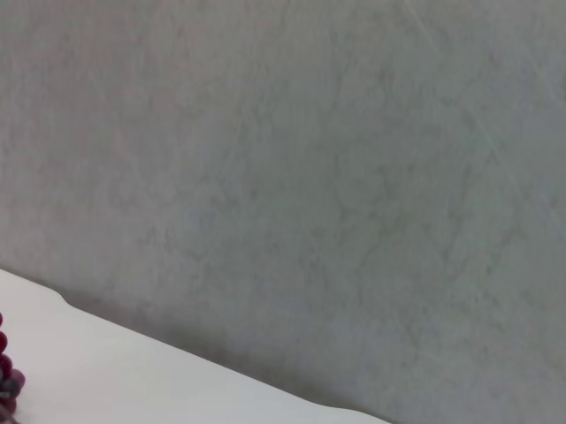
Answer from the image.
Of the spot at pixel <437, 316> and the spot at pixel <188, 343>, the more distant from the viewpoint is the spot at pixel <188, 343>.
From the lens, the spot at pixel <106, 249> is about 69.1 centimetres away.
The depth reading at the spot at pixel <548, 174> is 49.6 centimetres.
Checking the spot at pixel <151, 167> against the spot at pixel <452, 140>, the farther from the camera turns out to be the spot at pixel <151, 167>.
